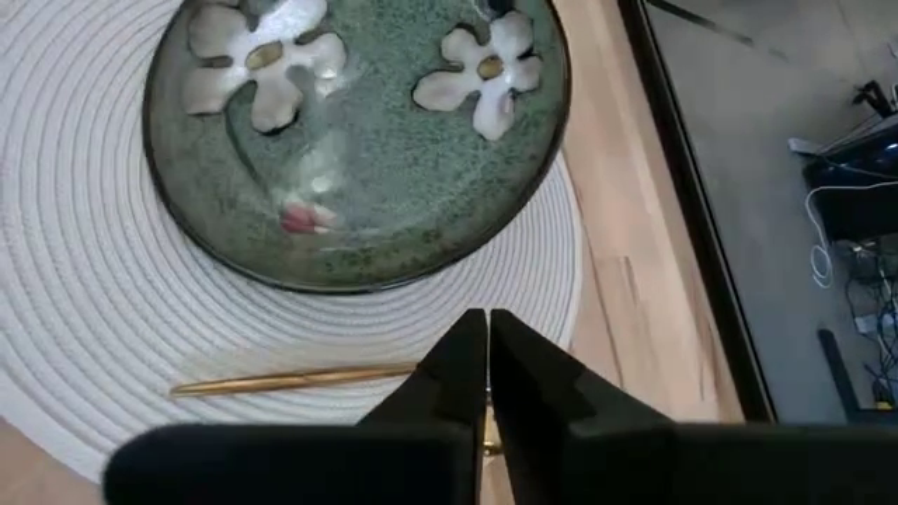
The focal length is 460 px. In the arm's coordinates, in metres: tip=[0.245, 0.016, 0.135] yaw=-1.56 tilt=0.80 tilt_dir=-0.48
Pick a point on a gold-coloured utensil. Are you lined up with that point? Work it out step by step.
Gold-coloured utensil: at (338, 376)
Going straight down, the gripper lands at: (338, 373)
Error right in the picture ≈ 0.001 m
Error up in the picture ≈ -0.002 m
Picture right, in the arm's axes = (cos(yaw), sin(yaw)) = (cos(-1.56), sin(-1.56)) = (0.011, -1.000)
Picture up, in the arm's axes = (-sin(yaw), cos(yaw)) = (1.000, 0.011)
Move = error right × picture right + error up × picture up = 0.001 × (0.011, -1.000) + (-0.002) × (1.000, 0.011) = (-0.002, -0.001) m
Target = tip + move = (0.245, 0.016) + (-0.002, -0.001) = (0.243, 0.015) m
Length of the move = √((-0.002)² + (-0.001)²) = 0.002 m
Lined up (within 0.02 m)? 0.002 < 0.02, so yes
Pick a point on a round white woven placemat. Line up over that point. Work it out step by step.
Round white woven placemat: at (132, 320)
Going straight down, the gripper lands at: (338, 373)
Error right in the picture ≈ -0.096 m
Error up in the picture ≈ 0.018 m
Picture right, in the arm's axes = (cos(yaw), sin(yaw)) = (cos(-1.56), sin(-1.56)) = (0.011, -1.000)
Picture up, in the arm's axes = (-sin(yaw), cos(yaw)) = (1.000, 0.011)
Move = error right × picture right + error up × picture up = -0.096 × (0.011, -1.000) + 0.018 × (1.000, 0.011) = (0.017, 0.096) m
Target = tip + move = (0.245, 0.016) + (0.017, 0.096) = (0.262, 0.112) m
Length of the move = √(0.017² + 0.096²) = 0.097 m
Lined up before moving (within 0.02 m)? 0.097 ≥ 0.02, so no
